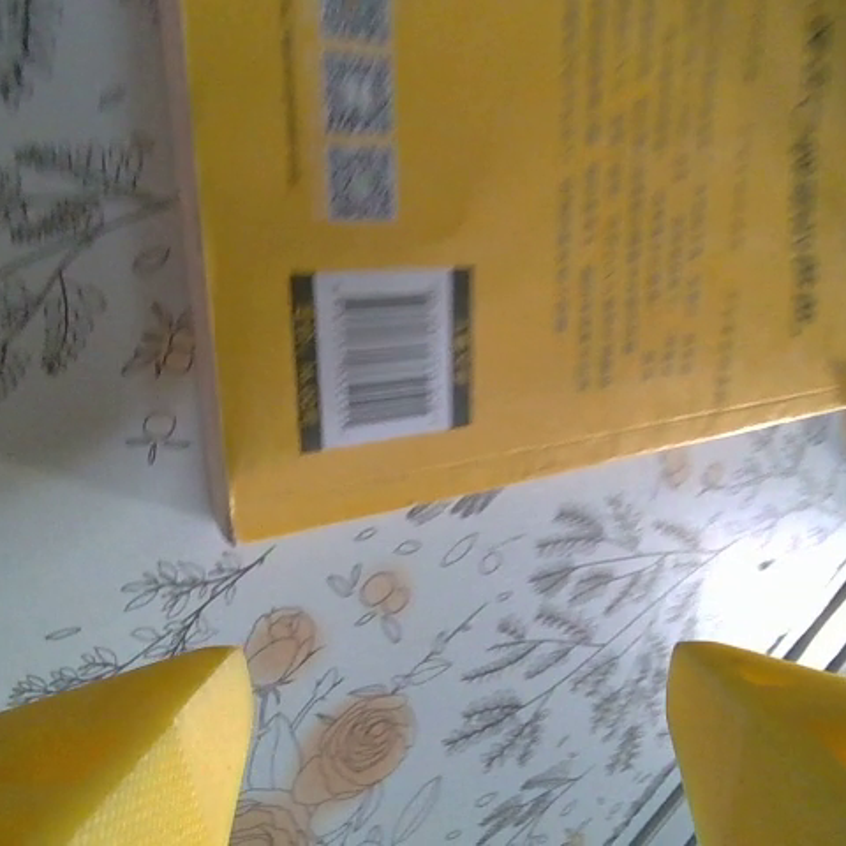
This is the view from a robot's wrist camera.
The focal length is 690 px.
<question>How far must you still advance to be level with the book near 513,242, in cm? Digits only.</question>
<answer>8</answer>
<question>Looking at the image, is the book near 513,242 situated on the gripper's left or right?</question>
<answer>right</answer>
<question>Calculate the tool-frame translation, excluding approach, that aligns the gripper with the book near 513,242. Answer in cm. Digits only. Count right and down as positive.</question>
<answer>[1, -4]</answer>
